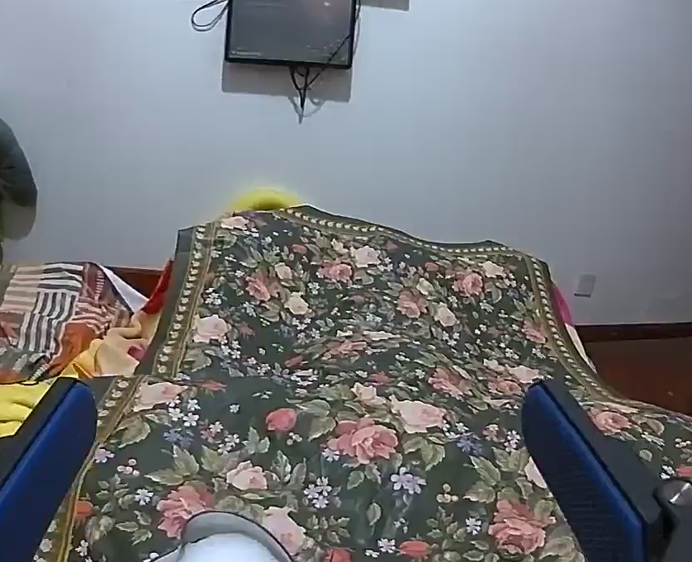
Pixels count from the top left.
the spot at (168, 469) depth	0.39 metres
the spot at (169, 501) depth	0.35 metres
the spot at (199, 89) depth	1.53 metres
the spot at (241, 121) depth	1.58 metres
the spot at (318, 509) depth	0.38 metres
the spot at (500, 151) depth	1.70 metres
